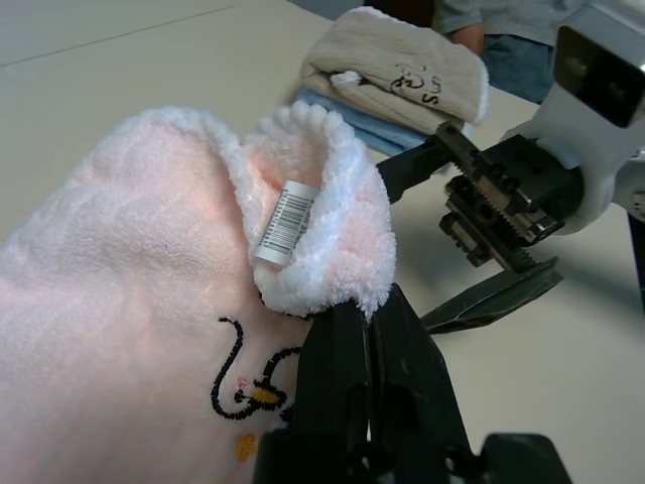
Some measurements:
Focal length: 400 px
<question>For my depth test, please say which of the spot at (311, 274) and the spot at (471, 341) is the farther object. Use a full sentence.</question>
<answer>As for the spot at (311, 274) and the spot at (471, 341), the farther away is the spot at (471, 341).</answer>
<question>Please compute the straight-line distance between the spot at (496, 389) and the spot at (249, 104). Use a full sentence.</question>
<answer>The direct distance between the spot at (496, 389) and the spot at (249, 104) works out to 33.3 centimetres.</answer>
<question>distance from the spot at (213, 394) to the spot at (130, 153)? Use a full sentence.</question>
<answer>Taking depth into account, the spot at (213, 394) and the spot at (130, 153) are 7.5 centimetres apart.</answer>
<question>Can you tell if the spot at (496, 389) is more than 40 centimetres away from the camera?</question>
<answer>Nope.</answer>
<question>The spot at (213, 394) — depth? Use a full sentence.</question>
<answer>The camera sees the spot at (213, 394) at a depth of 11.7 centimetres.</answer>
